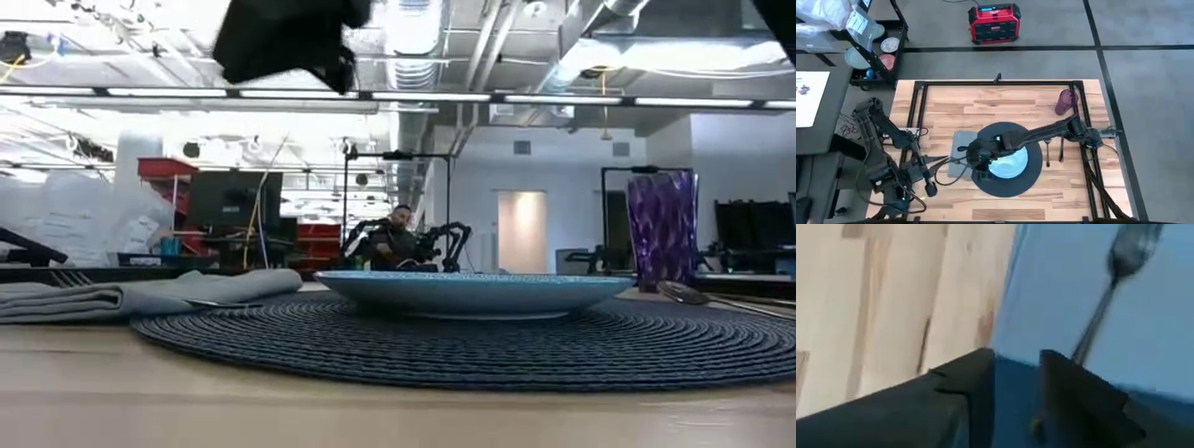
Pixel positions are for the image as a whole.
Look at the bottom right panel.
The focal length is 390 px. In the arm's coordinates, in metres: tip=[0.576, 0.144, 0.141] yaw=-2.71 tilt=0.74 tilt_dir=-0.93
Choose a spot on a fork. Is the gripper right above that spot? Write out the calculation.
Fork: at (1117, 282)
Where the gripper would land: (1043, 412)
Gap right in the image ≈ 0.052 m
Gap up in the image ≈ 0.080 m
Image right, in the arm's axes = (cos(yaw), sin(yaw)) = (cos(-2.71), sin(-2.71)) = (-0.908, -0.418)
Image up, in the arm's axes = (-sin(yaw), cos(yaw)) = (0.418, -0.908)
Move = gap right × image right + gap up × image up = 0.052 × (-0.908, -0.418) + 0.080 × (0.418, -0.908) = (-0.014, -0.094) m
Goal = tip + move = (0.576, 0.144) + (-0.014, -0.094) = (0.562, 0.050) m
Distance to move = √((-0.014)² + (-0.094)²) = 0.095 m
Lined up (within 0.02 m)? 0.095 ≥ 0.02, so no
